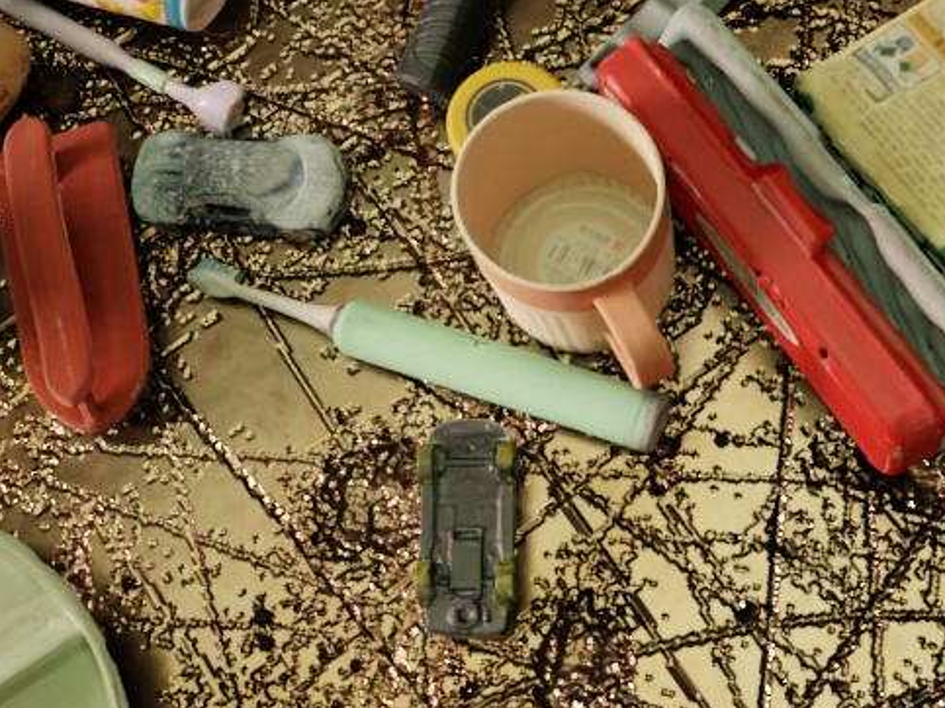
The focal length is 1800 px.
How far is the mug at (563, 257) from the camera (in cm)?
73.5
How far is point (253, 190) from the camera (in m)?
0.82
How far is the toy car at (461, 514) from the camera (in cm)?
74.6
